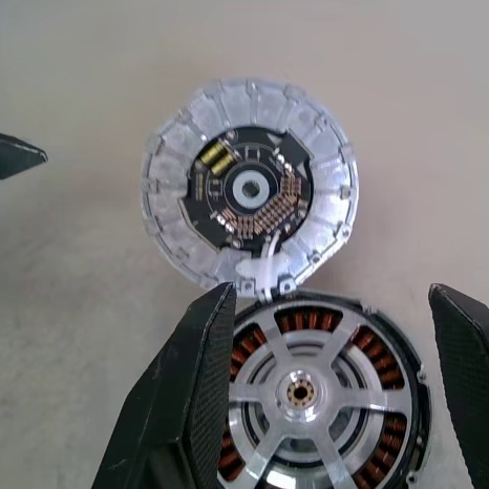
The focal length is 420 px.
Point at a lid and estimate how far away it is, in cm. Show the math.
Location: (251, 171)
Edge pixels: (172, 263), (328, 112)
Apparent span = sqrt((328 - 172)**2 + (263 - 112)**2) = 217 px
True span ~ 8.4 cm
Depth = focal length * true span / apparent span = 420 * 8.4 / 217 = 16.3 cm
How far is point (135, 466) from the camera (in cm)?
5.9
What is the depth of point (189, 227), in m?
0.159
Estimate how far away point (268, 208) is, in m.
0.162
